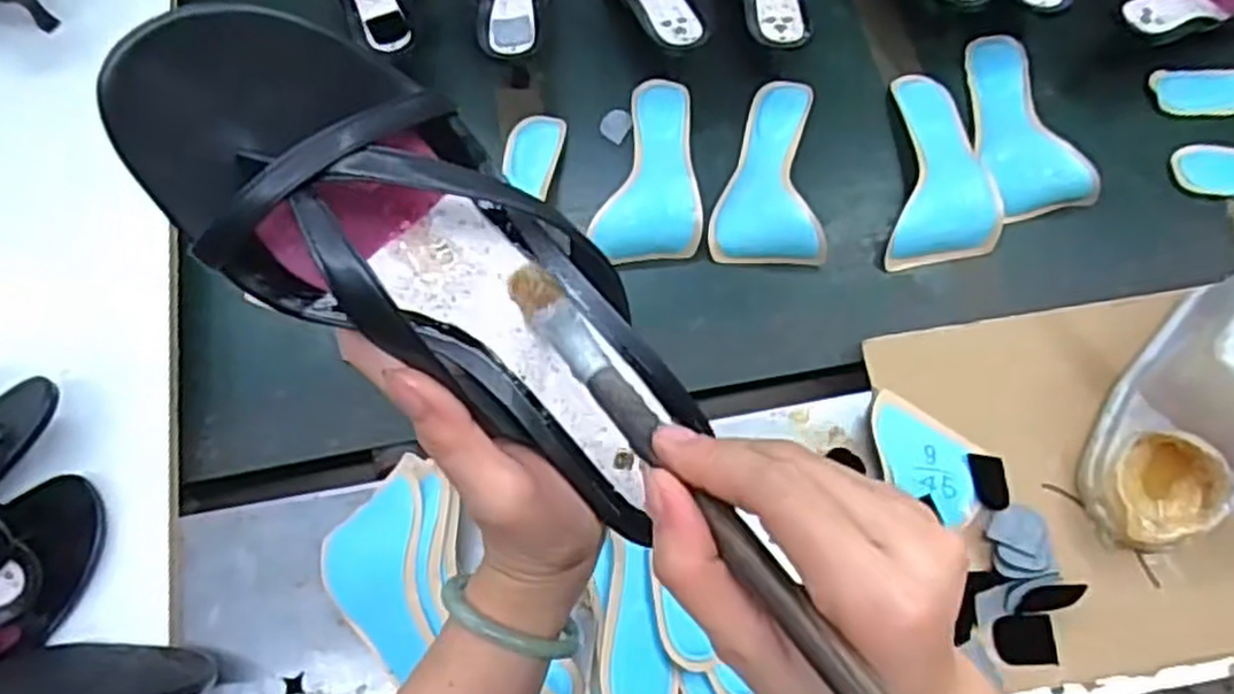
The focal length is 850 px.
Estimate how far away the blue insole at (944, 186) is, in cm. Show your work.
Endpoints: (924, 75), (918, 266)
Actual size ≈ 15.8 cm
Size in pixels = √((924 - 918)² + (266 - 75)²) = 191 px
Depth = focal length × actual size / size in pixels = 850 × 15.8 / 191 = 70.3 cm
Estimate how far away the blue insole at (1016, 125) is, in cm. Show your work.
Endpoints: (986, 36), (1058, 209)
Actual size ≈ 15.8 cm
Size in pixels = √((1058 - 986)² + (209 - 36)²) = 187 px
Depth = focal length × actual size / size in pixels = 850 × 15.8 / 187 = 71.8 cm
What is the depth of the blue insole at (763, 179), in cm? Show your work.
Endpoints: (767, 82), (767, 264)
Actual size ≈ 14.9 cm
Size in pixels = 264 - 82 = 182 px
Depth = focal length × actual size / size in pixels = 850 × 14.9 / 182 = 69.6 cm
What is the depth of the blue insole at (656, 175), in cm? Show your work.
Endpoints: (680, 84), (620, 264)
Actual size ≈ 15.7 cm
Size in pixels = √((680 - 620)² + (264 - 84)²) = 190 px
Depth = focal length × actual size / size in pixels = 850 × 15.7 / 190 = 70.2 cm
